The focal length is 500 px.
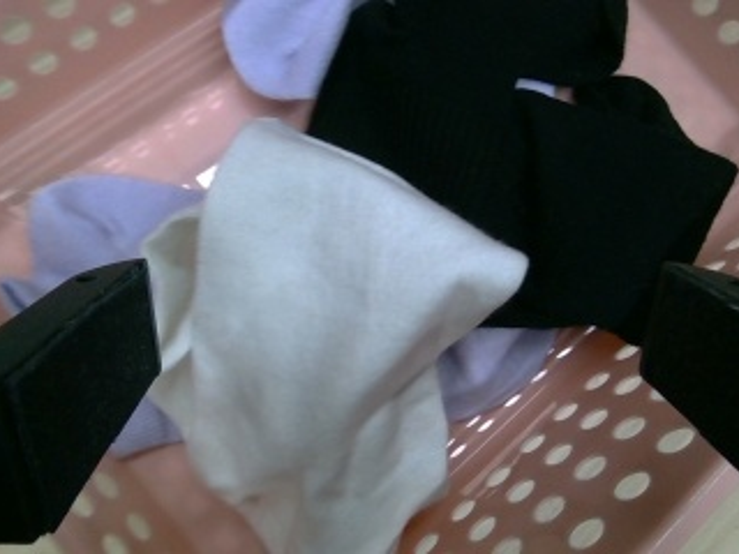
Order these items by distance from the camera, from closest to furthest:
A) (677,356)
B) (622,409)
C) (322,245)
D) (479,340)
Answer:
(677,356) → (322,245) → (622,409) → (479,340)

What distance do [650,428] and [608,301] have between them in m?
0.042

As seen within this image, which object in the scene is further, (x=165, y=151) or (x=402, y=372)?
(x=165, y=151)

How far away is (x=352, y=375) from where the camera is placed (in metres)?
0.119

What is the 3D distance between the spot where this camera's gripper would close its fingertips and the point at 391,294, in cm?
0.5

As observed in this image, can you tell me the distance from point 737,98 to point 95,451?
9.90 inches

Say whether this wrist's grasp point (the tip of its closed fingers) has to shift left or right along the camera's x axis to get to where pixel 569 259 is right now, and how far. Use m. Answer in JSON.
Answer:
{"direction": "right", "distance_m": 0.054}

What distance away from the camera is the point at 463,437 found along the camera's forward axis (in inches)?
6.90

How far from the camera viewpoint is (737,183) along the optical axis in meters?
0.206

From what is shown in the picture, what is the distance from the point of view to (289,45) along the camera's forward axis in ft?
0.575

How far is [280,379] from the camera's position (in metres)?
0.124

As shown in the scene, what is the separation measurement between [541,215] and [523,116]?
0.126ft

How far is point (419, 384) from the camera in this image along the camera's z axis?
137 mm

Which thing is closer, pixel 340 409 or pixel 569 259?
pixel 340 409

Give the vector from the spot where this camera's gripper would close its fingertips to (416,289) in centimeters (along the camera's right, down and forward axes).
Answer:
(0.2, 0.1, 0.0)

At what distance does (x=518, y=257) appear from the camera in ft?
0.365

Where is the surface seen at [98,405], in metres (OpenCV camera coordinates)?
(-0.039, 0.019, 0.072)

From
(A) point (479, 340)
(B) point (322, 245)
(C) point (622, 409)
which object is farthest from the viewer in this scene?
(A) point (479, 340)

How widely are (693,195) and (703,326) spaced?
0.401 feet

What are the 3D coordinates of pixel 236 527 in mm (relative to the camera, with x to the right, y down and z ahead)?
(-44, 82, 163)

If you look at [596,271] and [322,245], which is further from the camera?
[596,271]

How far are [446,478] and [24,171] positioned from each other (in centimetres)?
17.4

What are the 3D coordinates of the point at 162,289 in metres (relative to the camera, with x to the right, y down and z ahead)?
(-0.055, 0.003, 0.134)

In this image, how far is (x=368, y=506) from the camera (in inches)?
5.21

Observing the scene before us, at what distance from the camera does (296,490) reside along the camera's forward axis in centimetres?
13.2

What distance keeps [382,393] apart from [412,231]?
41mm

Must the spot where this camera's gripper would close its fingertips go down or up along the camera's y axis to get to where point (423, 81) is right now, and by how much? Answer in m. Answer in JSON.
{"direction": "up", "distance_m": 0.065}
